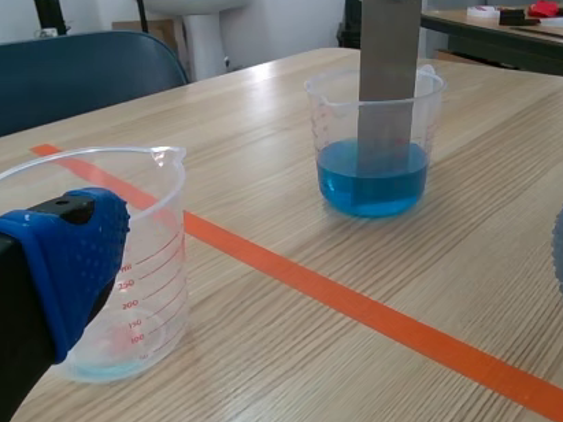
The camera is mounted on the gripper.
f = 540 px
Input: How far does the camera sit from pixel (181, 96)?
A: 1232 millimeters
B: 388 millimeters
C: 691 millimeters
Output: C
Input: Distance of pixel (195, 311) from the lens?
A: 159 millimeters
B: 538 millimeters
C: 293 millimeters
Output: C
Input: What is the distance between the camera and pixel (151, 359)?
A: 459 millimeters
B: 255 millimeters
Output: B
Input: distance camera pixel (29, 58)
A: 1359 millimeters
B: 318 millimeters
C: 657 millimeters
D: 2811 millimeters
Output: C
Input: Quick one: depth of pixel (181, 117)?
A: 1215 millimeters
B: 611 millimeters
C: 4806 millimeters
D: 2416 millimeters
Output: B
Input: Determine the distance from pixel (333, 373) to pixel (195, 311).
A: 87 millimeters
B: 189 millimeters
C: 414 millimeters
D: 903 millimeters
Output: A
